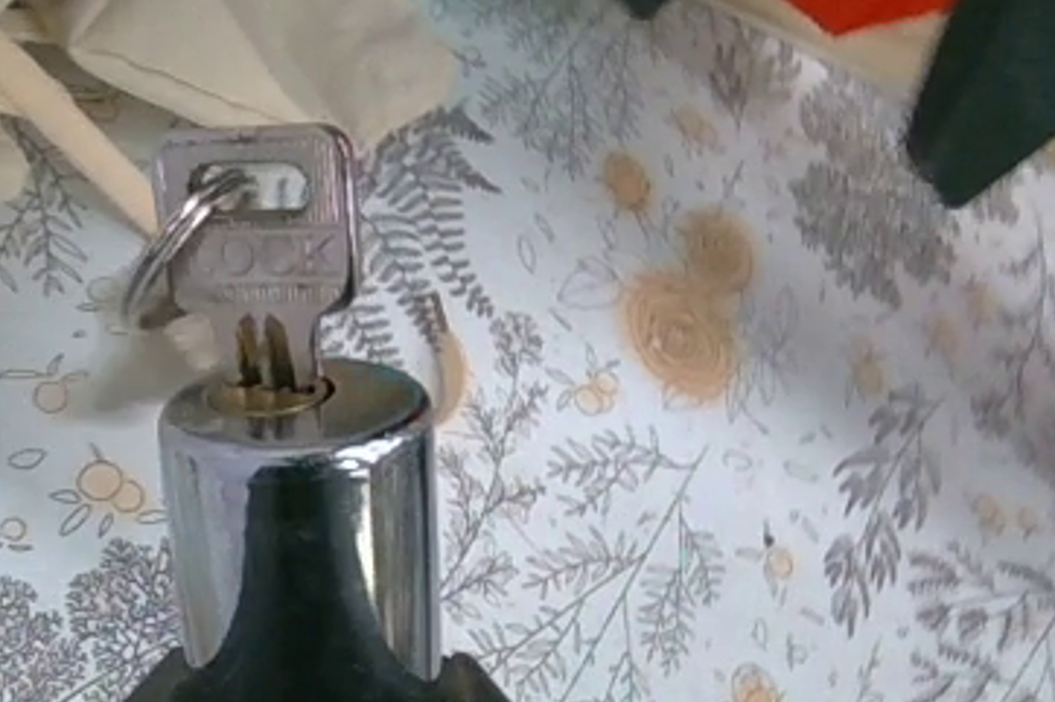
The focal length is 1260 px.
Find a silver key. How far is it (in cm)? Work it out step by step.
Pixel: (263, 269)
Edge pixels: (171, 273), (354, 264)
Size in the image = sqrt((354 - 171)^2 + (273 - 264)^2) = 183 px
Real size ≈ 1.7 cm
Depth = focal length * real size / size in the image = 1260 * 1.7 / 183 = 11.7 cm
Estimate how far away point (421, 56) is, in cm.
37.1
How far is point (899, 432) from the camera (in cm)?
42.1
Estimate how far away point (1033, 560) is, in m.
0.425
